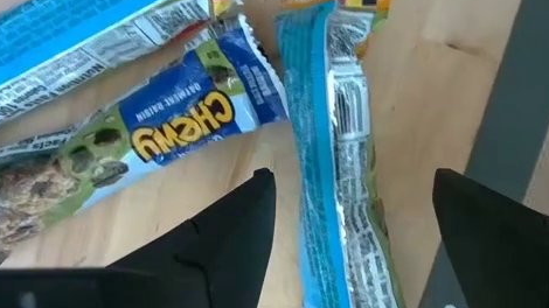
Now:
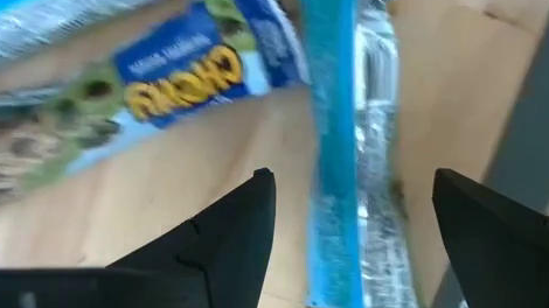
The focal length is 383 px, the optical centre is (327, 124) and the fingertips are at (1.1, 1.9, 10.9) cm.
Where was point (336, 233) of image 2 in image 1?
[322, 251]
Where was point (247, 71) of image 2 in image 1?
[236, 112]
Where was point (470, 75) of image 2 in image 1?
[437, 101]
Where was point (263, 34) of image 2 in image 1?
[249, 78]
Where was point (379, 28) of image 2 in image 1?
[348, 70]
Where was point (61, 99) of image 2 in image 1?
[76, 146]
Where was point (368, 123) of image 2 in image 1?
[344, 153]
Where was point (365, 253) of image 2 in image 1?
[349, 268]
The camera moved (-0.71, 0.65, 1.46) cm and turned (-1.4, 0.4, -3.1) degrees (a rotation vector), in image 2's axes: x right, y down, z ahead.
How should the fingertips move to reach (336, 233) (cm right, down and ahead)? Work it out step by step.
Same point in image 1: (322, 251)
Lens distortion: small
Without the rotation = (322, 251) rotated by (1.4, -0.4, 3.1) degrees = (313, 240)
Disparity in x = 313 − 336 = -23 px
Pixels from centre = 313 − 327 = -14 px
Depth = (focal length × move right − pixels from centre × move ahead) / disparity = (383 × (-0.71) − (-14) × 1.46) / (-23) = (-271.93 − (-20.44)) / (-23) = -251.49 / (-23) = 10.9 cm
Right of the camera = (x − centre x) × depth / focal length = (336 − 327) × 10.9 / 383 = 0.3 cm
Down from the camera = (y − centre y) × depth / focal length = (233 − 124) × 10.9 / 383 = 3.1 cm
From the fingertips = (right, down, depth) − fingertips = (0.3, 3.1, 10.9) − (1.1, 1.9, 10.9) = (-0.8, 1.2, 0.0) cm
Between the fingers? maybe
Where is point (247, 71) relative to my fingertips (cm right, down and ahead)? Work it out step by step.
Same point in image 1: (236, 112)
Lens distortion: small
Without the rotation = (236, 112) rotated by (1.4, -0.4, 3.1) degrees = (234, 98)
Disparity in y = 98 − 71 = 27 px
Pixels from centre = 98 − 124 = -26 px
Depth = (focal length × move down − pixels from centre × move ahead) / disparity = (383 × 0.65 − (-26) × 1.46) / 27 = (248.95 − (-37.96)) / 27 = 286.91 / 27 = 10.6 cm
Right of the camera = (x − centre x) × depth / focal length = (247 − 327) × 10.6 / 383 = -2.2 cm
Down from the camera = (y − centre y) × depth / focal length = (71 − 124) × 10.6 / 383 = -1.5 cm
From the fingertips = (right, down, depth) − fingertips = (-2.2, -1.5, 10.6) − (1.1, 1.9, 10.9) = (-3.3, -3.4, -0.3) cm
Between the fingers? no
